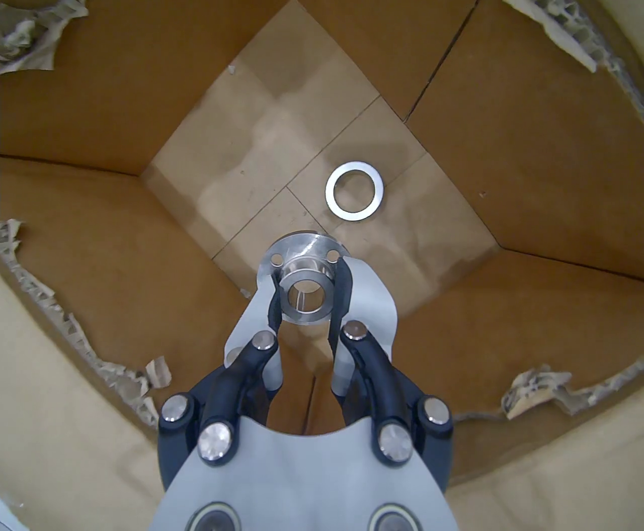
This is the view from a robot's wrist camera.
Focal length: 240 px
**Question:** Which of the two, the spot at (160, 379) or the spot at (288, 107), is further from the camera?
A) the spot at (288, 107)
B) the spot at (160, 379)
**Answer:** A) the spot at (288, 107)

**Question:** Which has the lower depth value, the spot at (419, 83) or the spot at (291, 140)?
A) the spot at (291, 140)
B) the spot at (419, 83)
**Answer:** B) the spot at (419, 83)

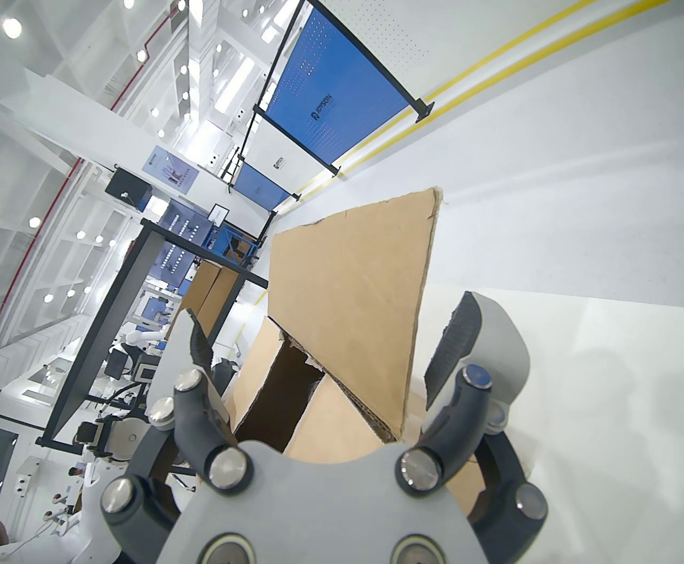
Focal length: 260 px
**Question:** Which of the two, the spot at (586, 40) or the spot at (432, 311), is further from the camera?
A) the spot at (586, 40)
B) the spot at (432, 311)
**Answer:** A) the spot at (586, 40)

**Question:** Which has the lower depth value, the spot at (555, 315) or the spot at (107, 157)?
A) the spot at (555, 315)
B) the spot at (107, 157)
**Answer:** A) the spot at (555, 315)

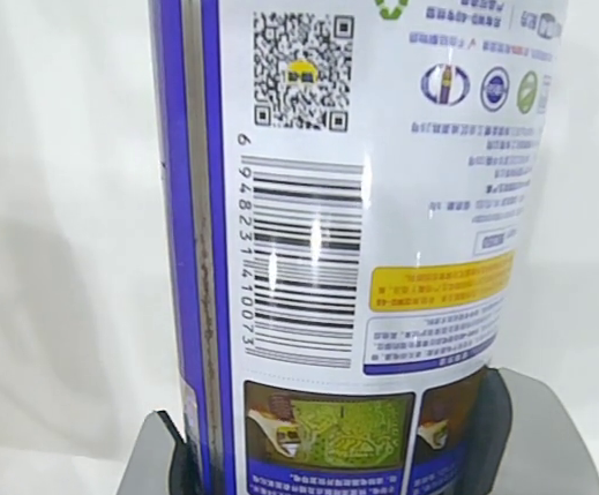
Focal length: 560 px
**Question:** Which of the two, the spot at (387, 152) or the spot at (50, 181), is further from the camera?
A) the spot at (387, 152)
B) the spot at (50, 181)
**Answer:** B) the spot at (50, 181)

**Question:** Which has the lower depth value, the spot at (336, 350) or the spot at (566, 68)?
A) the spot at (336, 350)
B) the spot at (566, 68)
**Answer:** A) the spot at (336, 350)

